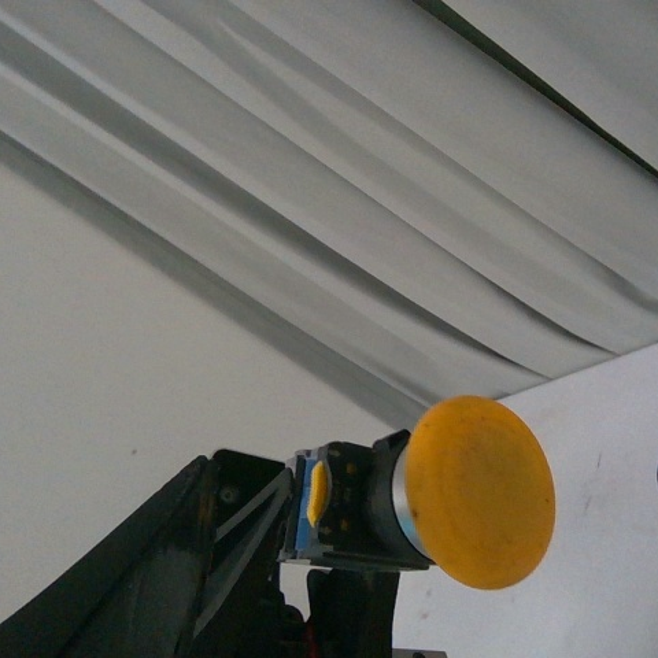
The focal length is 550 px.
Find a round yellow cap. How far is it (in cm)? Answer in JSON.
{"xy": [479, 485], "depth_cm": 11.7}
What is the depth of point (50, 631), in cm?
6.0
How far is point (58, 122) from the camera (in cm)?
67.5
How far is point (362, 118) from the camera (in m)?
0.472
